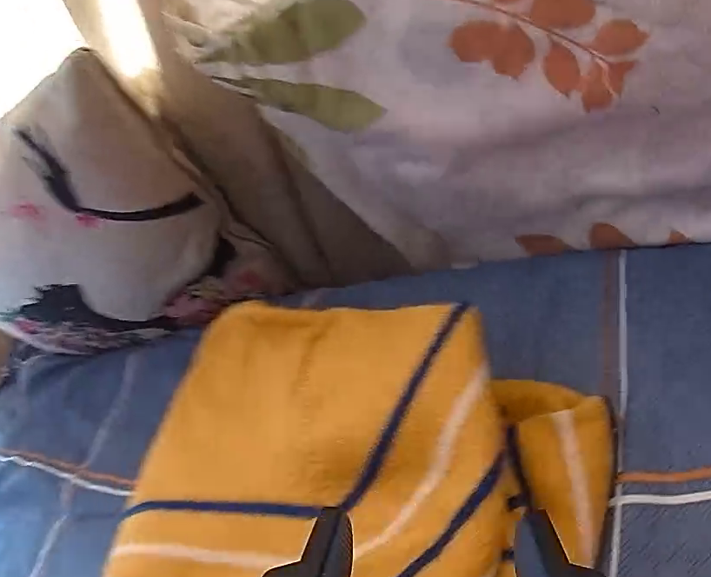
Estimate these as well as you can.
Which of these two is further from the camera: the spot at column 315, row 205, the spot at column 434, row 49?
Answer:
The spot at column 315, row 205, by depth.
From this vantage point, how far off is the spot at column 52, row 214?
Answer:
Depth: 29.9 centimeters.
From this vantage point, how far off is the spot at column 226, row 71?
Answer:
About 27.0 centimeters.
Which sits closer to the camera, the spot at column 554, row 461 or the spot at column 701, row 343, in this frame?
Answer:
Closer: the spot at column 554, row 461
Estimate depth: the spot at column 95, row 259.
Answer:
That's 33.6 centimeters.
